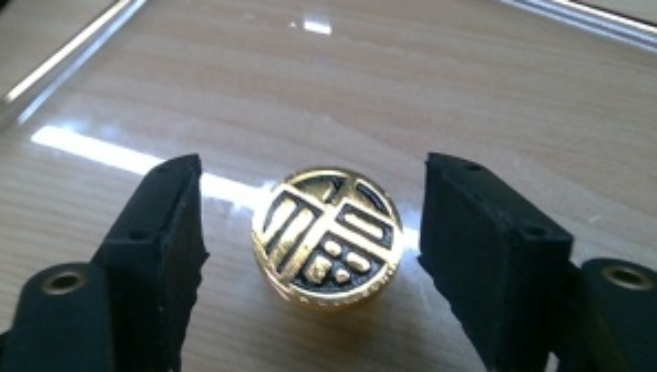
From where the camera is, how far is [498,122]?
15.6 centimetres

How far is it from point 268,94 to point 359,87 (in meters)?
0.031

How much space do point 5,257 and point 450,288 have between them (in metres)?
0.125

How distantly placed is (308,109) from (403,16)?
0.180ft

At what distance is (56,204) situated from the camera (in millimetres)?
142

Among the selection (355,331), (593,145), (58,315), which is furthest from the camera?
(593,145)

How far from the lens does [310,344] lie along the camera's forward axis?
0.124 meters

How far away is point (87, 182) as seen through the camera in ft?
0.480

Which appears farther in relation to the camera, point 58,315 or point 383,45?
point 383,45

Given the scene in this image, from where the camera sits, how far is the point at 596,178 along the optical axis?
5.78 inches

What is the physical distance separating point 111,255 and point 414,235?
91 mm

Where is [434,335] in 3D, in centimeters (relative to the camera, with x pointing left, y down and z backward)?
(-2.6, 3.7, -12.6)

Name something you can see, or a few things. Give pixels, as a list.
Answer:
- clear lid (512, 56)

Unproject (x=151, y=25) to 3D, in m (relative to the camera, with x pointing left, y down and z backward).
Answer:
(0.070, -0.063, -0.179)

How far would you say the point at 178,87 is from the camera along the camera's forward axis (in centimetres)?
16.4

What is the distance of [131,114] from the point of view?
0.159 m

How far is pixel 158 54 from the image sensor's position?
0.172 m

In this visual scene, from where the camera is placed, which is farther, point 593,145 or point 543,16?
point 543,16
